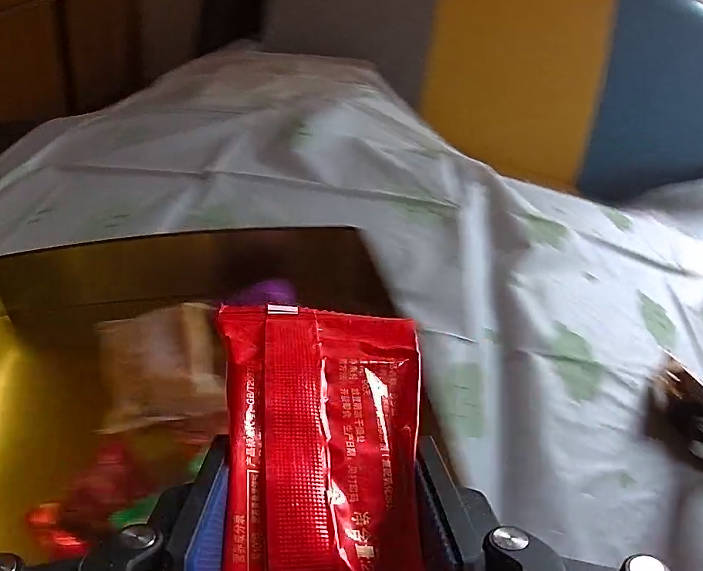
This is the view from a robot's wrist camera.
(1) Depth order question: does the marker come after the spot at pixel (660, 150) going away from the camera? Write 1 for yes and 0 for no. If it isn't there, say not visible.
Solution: not visible
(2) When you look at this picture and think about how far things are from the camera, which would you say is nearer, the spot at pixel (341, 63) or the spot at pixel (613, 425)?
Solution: the spot at pixel (613, 425)
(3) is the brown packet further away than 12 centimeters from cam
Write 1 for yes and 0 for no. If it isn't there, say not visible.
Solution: 1
